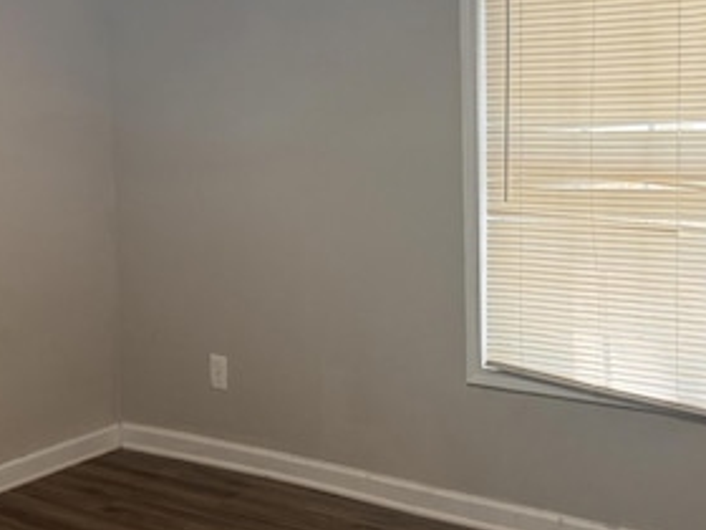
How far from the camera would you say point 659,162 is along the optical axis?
3.30 meters

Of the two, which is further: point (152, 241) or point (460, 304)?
point (152, 241)

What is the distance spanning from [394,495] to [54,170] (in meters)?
1.74

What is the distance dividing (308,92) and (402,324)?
0.86m

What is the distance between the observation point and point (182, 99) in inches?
173

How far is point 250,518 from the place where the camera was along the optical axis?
156 inches

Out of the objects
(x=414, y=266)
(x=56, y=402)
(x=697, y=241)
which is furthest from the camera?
(x=56, y=402)

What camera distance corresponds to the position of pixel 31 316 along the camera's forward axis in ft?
14.5

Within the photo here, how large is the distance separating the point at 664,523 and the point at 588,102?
125 centimetres

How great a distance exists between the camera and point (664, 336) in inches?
132

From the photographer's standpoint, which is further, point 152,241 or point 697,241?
point 152,241

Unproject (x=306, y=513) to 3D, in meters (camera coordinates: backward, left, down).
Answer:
(-3.98, 0.15, 0.82)

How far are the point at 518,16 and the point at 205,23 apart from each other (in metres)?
1.30

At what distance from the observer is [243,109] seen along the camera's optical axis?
13.9 ft

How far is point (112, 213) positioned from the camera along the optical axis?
15.3 feet

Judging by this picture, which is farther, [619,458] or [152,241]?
[152,241]

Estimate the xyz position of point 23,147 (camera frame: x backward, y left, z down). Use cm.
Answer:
(-433, 119, -43)

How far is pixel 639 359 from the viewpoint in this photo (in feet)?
11.2

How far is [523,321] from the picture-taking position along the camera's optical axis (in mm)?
3644

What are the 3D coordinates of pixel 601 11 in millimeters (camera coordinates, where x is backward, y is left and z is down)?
(-3335, -723, -737)

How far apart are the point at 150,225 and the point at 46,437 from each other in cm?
87

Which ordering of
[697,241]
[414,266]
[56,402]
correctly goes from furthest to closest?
[56,402], [414,266], [697,241]

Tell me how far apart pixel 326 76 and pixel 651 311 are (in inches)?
54.0
